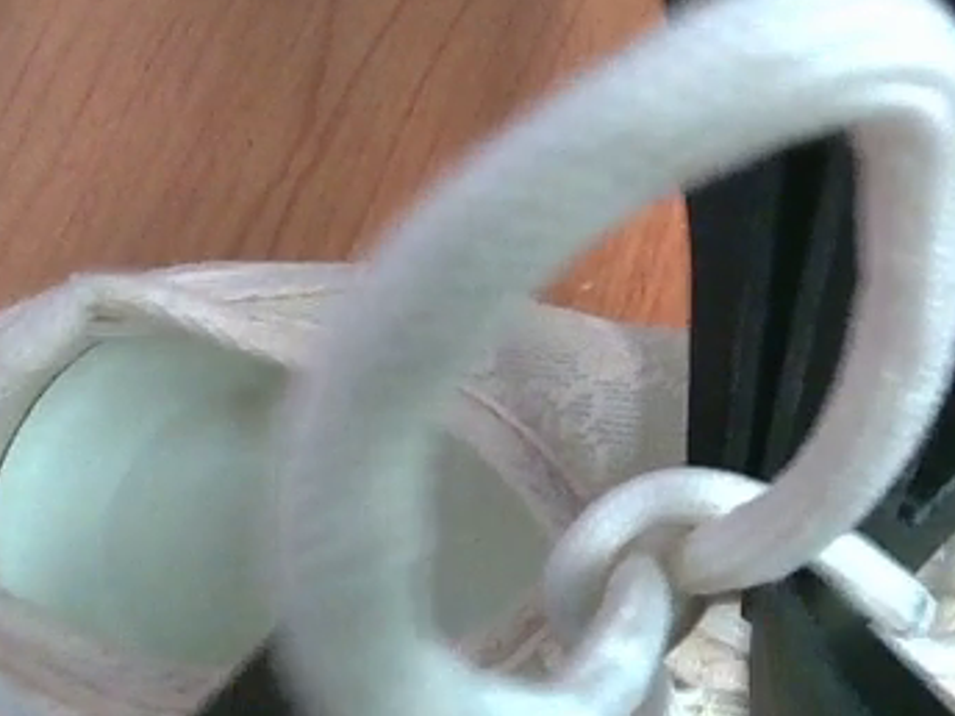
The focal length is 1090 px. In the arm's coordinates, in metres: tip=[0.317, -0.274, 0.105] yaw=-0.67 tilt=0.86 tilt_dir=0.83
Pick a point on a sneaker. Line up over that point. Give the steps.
Sneaker: pixel (70, 467)
Spot straight below the gripper: (583, 635)
Error right in the image ≈ -0.061 m
Error up in the image ≈ 0.022 m
Image right, in the arm's axes = (cos(yaw), sin(yaw)) = (cos(-0.67), sin(-0.67)) = (0.784, -0.621)
Image up, in the arm's axes = (-sin(yaw), cos(yaw)) = (0.621, 0.784)
Move = error right · image right + error up · image up = -0.061 · (0.784, -0.621) + 0.022 · (0.621, 0.784) = (-0.034, 0.055) m
Target = tip + move = (0.317, -0.274) + (-0.034, 0.055) = (0.283, -0.219) m
Distance to move = √((-0.034)² + 0.055²) = 0.065 m
Already lined up (within 0.02 m)? 0.065 ≥ 0.02, so no
